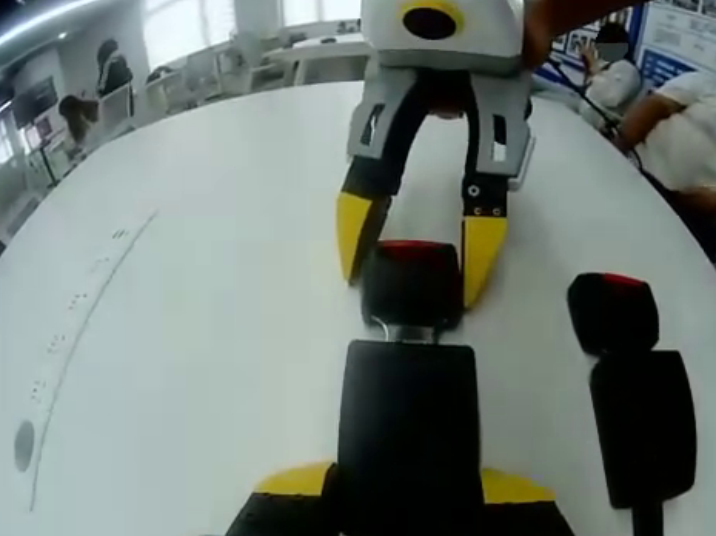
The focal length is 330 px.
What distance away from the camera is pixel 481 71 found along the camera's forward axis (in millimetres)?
147

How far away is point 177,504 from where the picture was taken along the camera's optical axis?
4.10 inches

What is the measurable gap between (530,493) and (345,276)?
0.14m

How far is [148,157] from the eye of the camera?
0.44m

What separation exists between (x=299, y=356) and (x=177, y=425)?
3.00 inches

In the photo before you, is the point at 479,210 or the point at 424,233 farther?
the point at 424,233

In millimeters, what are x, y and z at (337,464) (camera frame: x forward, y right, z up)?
(93, -8, -64)

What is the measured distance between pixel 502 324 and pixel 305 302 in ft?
0.36

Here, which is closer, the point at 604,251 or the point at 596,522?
the point at 596,522

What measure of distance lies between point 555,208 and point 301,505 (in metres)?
0.28

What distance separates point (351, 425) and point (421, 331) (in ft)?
0.21

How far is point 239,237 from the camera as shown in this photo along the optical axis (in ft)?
0.78

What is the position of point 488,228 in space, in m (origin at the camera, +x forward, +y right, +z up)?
(0.153, 0.065, 0.021)

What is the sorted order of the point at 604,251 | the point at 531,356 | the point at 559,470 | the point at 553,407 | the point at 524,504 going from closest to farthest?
the point at 524,504, the point at 559,470, the point at 553,407, the point at 531,356, the point at 604,251

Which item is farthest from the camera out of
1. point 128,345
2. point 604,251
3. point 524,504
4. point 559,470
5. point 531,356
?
point 604,251

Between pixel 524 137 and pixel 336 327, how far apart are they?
0.468ft

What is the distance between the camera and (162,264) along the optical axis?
0.23 metres

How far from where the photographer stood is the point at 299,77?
172.5 centimetres

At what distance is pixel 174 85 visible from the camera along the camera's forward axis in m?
3.09

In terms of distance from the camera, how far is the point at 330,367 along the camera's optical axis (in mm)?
153

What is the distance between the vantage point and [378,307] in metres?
0.15

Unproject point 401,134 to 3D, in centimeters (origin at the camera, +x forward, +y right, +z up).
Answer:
(18.0, 2.3, 7.9)

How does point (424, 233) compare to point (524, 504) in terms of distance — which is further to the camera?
point (424, 233)
